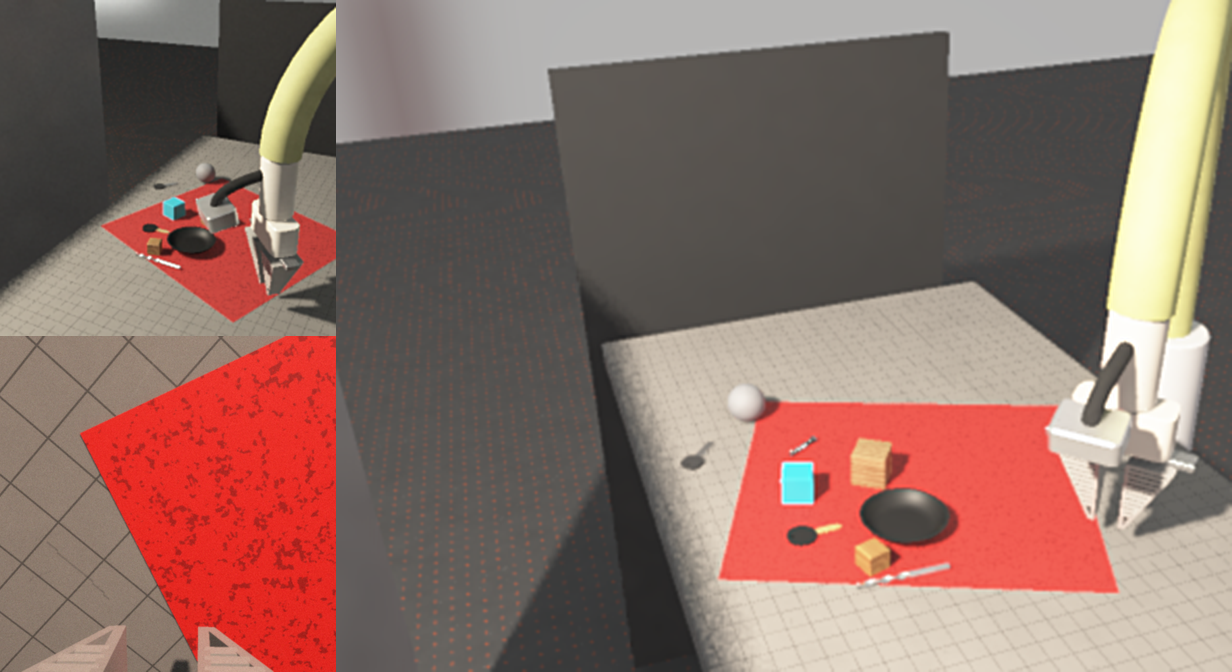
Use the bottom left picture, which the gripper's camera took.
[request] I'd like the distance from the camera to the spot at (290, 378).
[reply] Depth: 12.6 centimetres.
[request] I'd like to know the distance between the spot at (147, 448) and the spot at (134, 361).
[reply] It's about 2.6 centimetres.
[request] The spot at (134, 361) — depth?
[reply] That's 12.8 centimetres.
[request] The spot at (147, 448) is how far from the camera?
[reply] It's 13.3 centimetres away.
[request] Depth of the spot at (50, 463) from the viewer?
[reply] Roughly 13.6 centimetres.
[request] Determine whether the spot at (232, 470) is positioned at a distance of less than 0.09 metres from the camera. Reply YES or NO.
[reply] NO
